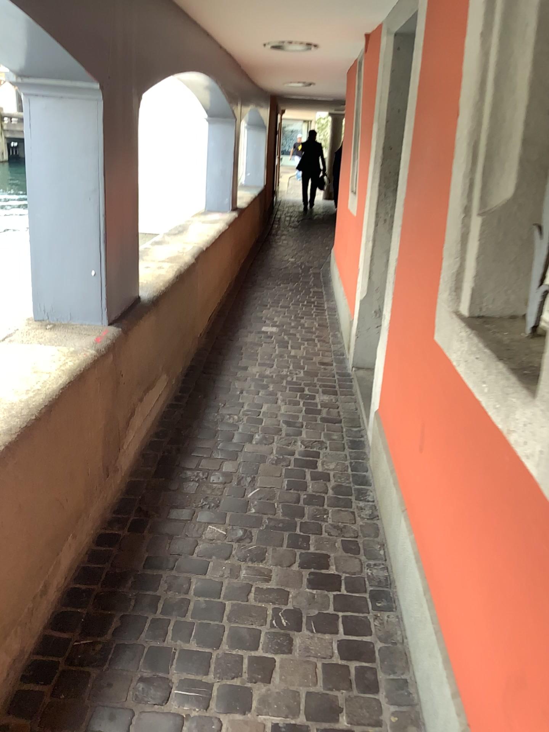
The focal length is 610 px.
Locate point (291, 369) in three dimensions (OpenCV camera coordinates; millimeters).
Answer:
(114, 68, 3809)

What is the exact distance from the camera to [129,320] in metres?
2.49

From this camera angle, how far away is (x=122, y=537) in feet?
7.18

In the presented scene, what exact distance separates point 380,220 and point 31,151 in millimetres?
2018

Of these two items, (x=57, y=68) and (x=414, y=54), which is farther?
(x=414, y=54)

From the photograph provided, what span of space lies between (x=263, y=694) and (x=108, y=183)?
1760 mm

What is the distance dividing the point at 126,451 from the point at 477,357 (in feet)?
5.22

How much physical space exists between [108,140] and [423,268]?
1211mm

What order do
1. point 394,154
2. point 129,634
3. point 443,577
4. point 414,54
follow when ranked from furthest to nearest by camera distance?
point 394,154 → point 414,54 → point 129,634 → point 443,577

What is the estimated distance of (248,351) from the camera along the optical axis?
13.3 feet

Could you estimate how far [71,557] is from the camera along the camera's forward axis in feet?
6.54

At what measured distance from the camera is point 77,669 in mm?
1642

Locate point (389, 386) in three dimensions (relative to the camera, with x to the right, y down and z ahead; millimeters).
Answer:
(434, 105, 2287)

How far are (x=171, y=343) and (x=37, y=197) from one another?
1.19 metres

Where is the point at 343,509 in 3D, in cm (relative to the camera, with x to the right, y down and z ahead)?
(28, 60, 242)

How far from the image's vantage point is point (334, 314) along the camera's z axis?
15.9 feet

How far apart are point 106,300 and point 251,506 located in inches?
39.1

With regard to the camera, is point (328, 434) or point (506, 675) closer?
point (506, 675)

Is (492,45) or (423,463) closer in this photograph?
(492,45)

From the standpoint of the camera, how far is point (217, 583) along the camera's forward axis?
199 centimetres

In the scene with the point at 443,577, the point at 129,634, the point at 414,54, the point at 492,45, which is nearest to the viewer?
the point at 492,45

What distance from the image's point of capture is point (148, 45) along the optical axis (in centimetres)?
260

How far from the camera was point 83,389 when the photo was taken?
1984mm
